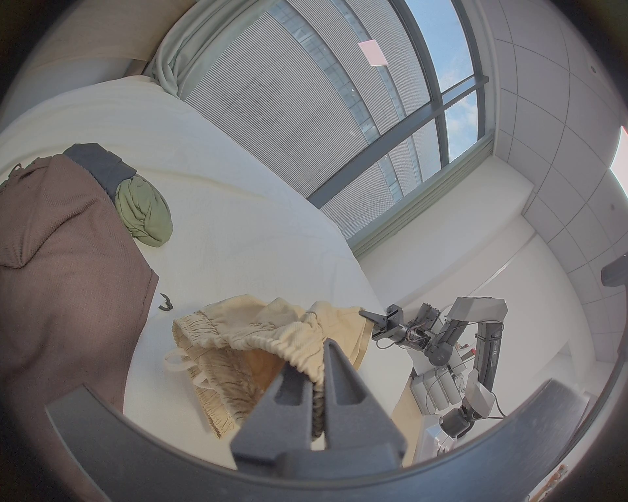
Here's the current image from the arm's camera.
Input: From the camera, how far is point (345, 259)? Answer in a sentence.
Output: It's roughly 44.1 inches from the lens.
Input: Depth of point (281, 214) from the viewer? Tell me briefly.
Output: About 28.5 inches.
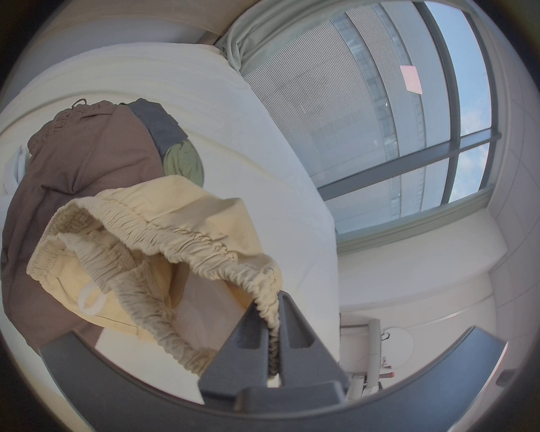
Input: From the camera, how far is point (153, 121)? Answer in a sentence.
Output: It's roughly 8.0 inches from the lens.
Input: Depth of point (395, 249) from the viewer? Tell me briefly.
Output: About 63.0 inches.
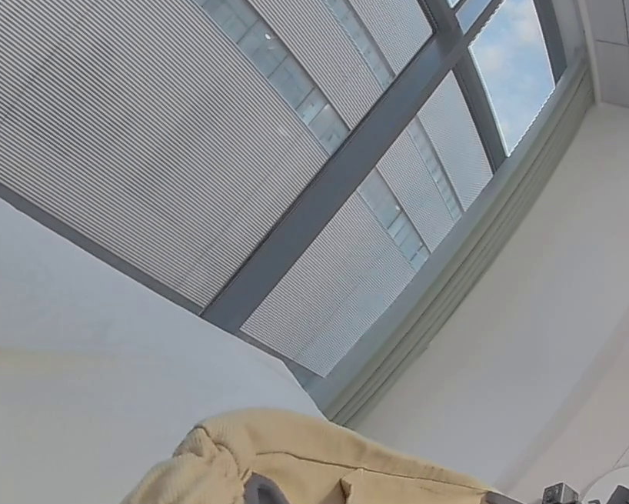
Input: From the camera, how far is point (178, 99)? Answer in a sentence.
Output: It's roughly 45.7 inches from the lens.
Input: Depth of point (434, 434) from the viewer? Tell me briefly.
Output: About 77.5 inches.
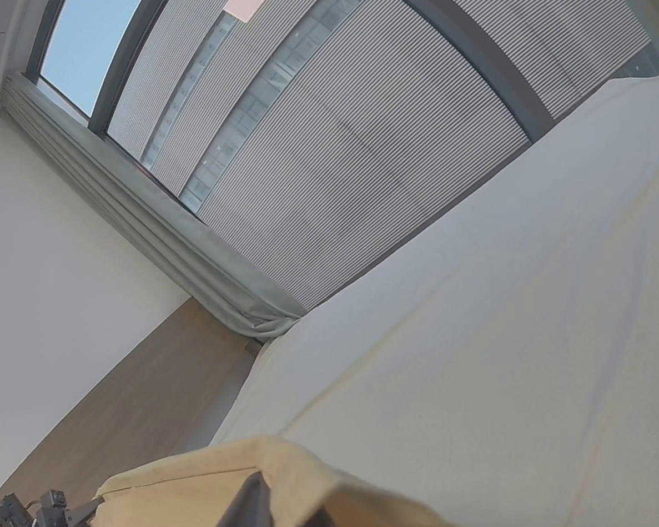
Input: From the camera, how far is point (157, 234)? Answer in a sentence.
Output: It's roughly 49.3 inches from the lens.
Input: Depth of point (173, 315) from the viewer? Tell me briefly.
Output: About 47.7 inches.
